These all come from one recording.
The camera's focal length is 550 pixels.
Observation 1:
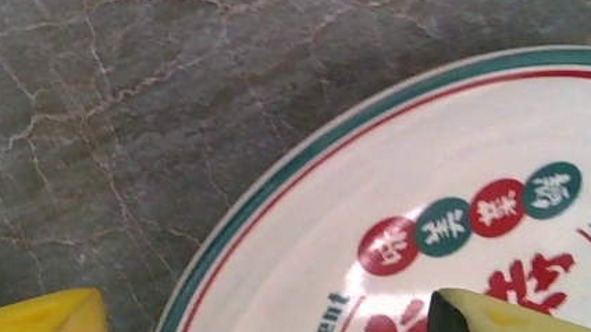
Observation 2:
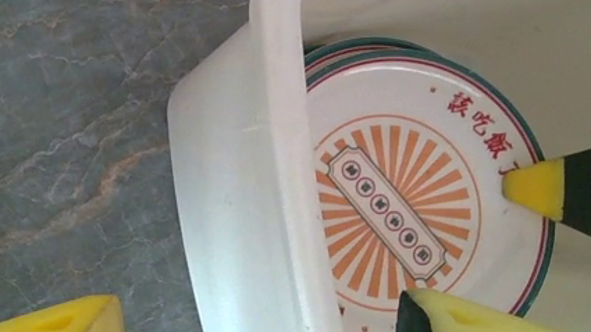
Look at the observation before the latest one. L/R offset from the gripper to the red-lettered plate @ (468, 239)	Right 5.2 centimeters
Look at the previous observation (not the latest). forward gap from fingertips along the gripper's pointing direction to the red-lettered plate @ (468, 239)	4.2 centimeters
